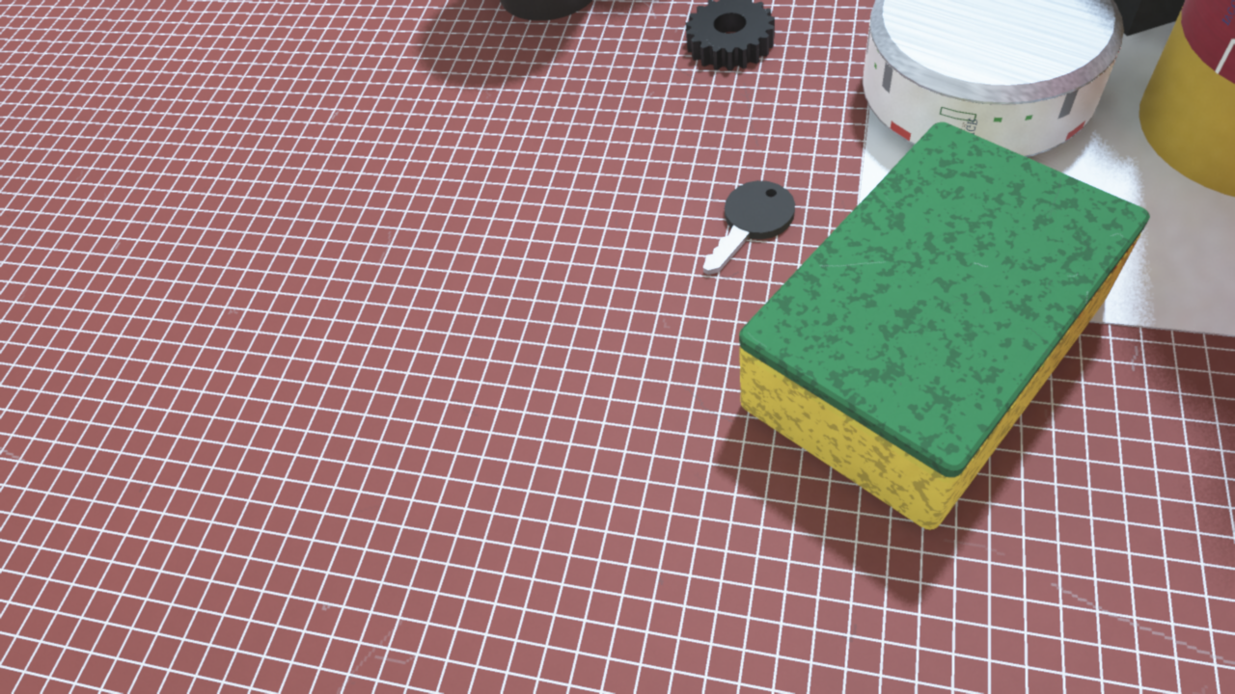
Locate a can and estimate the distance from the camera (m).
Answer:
[991,67], 0.304 m

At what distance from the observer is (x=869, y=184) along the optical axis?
1.076ft

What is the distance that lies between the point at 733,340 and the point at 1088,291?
0.344 feet

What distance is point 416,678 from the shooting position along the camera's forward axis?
0.25m

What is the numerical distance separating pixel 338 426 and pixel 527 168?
4.95 inches

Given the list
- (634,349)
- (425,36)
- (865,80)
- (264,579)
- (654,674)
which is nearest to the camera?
(654,674)

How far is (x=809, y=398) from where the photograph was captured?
0.25 m

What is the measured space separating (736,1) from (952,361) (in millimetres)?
212

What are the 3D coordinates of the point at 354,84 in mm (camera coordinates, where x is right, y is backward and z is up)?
(-116, -399, 116)

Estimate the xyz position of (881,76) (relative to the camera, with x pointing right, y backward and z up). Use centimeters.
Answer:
(9.5, -32.6, 9.8)

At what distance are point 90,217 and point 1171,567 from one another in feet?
1.32

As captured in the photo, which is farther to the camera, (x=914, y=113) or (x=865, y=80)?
(x=865, y=80)

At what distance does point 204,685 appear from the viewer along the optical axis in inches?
10.07

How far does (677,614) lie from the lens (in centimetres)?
25.0

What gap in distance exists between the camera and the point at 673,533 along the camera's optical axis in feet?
0.87

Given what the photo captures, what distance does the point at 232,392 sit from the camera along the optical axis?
1.025 feet

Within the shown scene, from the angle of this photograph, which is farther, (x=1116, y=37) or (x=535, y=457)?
(x=1116, y=37)

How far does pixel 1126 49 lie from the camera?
0.35m

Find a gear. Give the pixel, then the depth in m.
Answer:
[732, 45], 0.367 m
